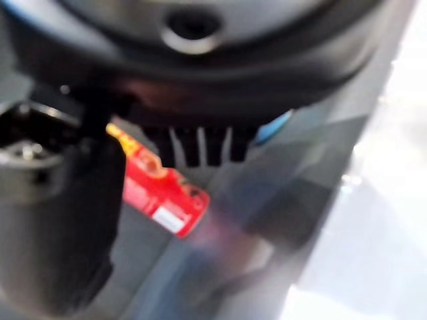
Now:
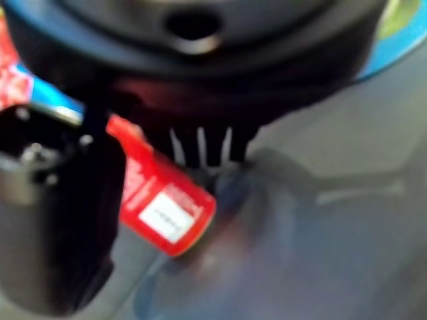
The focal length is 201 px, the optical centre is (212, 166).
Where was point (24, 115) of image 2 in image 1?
on the gripper
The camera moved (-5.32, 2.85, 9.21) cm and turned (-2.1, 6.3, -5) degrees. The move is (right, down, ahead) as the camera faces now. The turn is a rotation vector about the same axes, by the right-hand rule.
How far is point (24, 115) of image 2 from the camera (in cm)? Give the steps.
In image 1: it moves with the camera, so can't triangulate
Depth by eye ~ 5.2 cm
